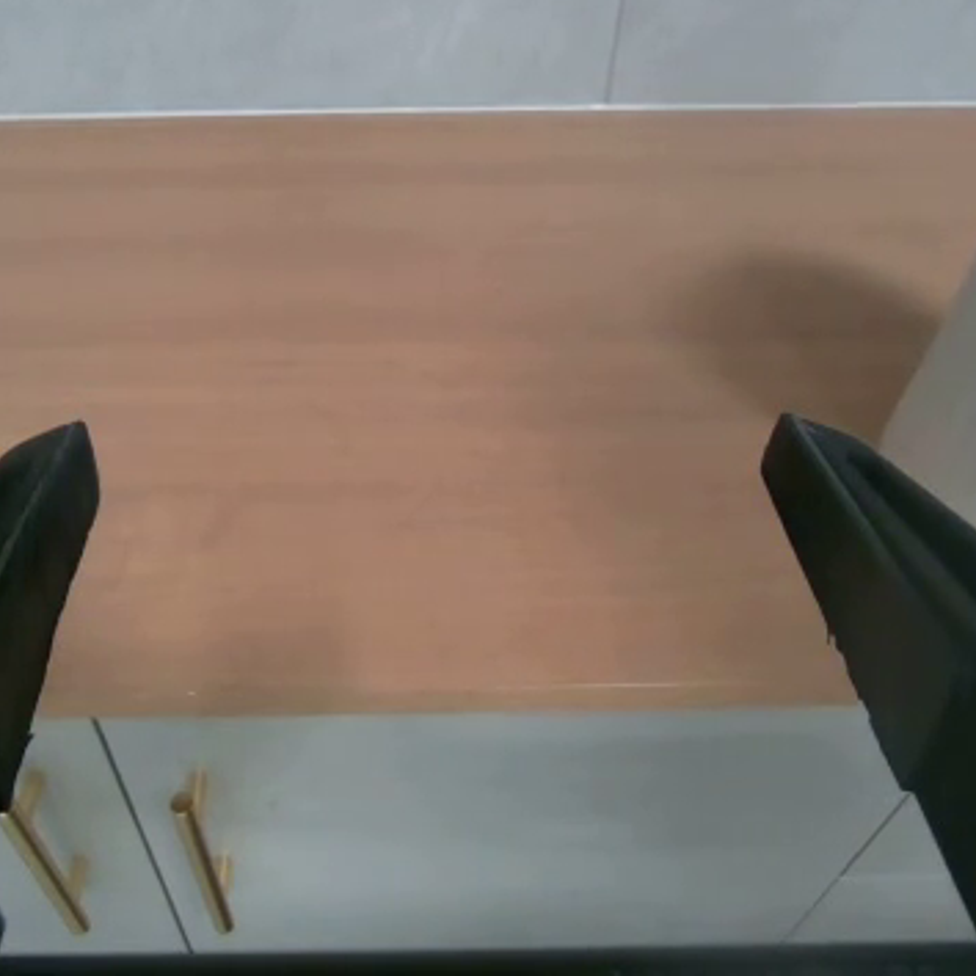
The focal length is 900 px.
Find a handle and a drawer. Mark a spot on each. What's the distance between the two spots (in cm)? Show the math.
Handle: at (62, 883), depth ≈ 47.2 cm
Drawer: at (461, 828), depth ≈ 47.2 cm
Gap across the image ≈ 21.4 cm
Depth gap = 47.2 - 47.2 = 0.0 cm
Total distance = √(gap across the image² + depth gap²) = √(21.4² + 0.0²) = 21.4 cm
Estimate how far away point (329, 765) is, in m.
0.409
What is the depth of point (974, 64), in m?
0.798
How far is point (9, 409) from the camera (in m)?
0.492
